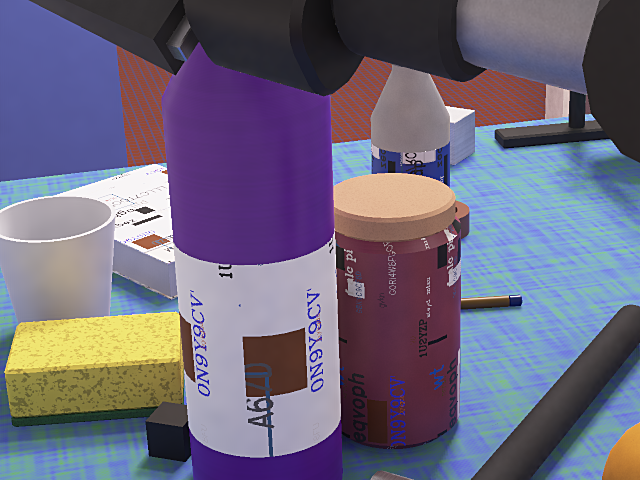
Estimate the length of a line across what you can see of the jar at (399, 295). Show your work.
Real span: about 16.5 cm
Edge pixels: (395, 173), (405, 447)
Apparent span = sqrt((405 - 395)^2 + (447 - 173)^2) = 274 px
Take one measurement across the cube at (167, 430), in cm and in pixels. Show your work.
Real span: about 3.5 cm
Edge pixels: (165, 402), (170, 459)
Apparent span = sqrt((170 - 165)^2 + (459 - 402)^2) = 57 px
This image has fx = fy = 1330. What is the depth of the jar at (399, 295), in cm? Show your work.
Distance from the camera = focal length * real span / apparent span = 1330 * 16.5 / 274 = 80.1 cm
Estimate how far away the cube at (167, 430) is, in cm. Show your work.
Distance from the camera = focal length * real span / apparent span = 1330 * 3.5 / 57 = 81.7 cm
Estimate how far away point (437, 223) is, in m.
0.757
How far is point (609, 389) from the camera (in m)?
0.864
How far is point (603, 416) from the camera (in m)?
0.833
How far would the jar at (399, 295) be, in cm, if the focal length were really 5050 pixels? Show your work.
Distance from the camera = focal length * real span / apparent span = 5050 * 16.5 / 274 = 304.1 cm
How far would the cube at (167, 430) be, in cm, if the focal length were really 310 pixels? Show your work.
Distance from the camera = focal length * real span / apparent span = 310 * 3.5 / 57 = 19.0 cm
